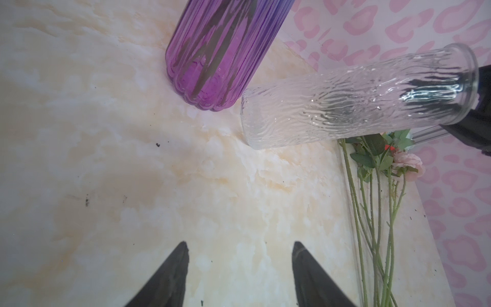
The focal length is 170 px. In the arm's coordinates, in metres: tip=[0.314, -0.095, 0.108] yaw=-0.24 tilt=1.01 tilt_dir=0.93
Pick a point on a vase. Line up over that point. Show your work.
Vase: pixel (225, 32)
Spot straight below the gripper: (183, 246)
Gap right in the image ≈ -0.012 m, after correcting for the viewing angle (in raw pixels, the point is right of the landing spot)
Gap up in the image ≈ 0.165 m
Image right, in the arm's axes = (cos(yaw), sin(yaw)) = (cos(-0.24), sin(-0.24)) = (0.971, -0.238)
Image up, in the arm's axes = (-sin(yaw), cos(yaw)) = (0.238, 0.971)
Move = gap right × image right + gap up × image up = -0.012 × (0.971, -0.238) + 0.165 × (0.238, 0.971) = (0.028, 0.163) m
Goal = tip + move = (0.314, -0.095) + (0.028, 0.163) = (0.342, 0.068) m
Length of the move = √(0.028² + 0.163²) = 0.165 m
Lined up to begin with (within 0.02 m)? 0.165 ≥ 0.02, so no
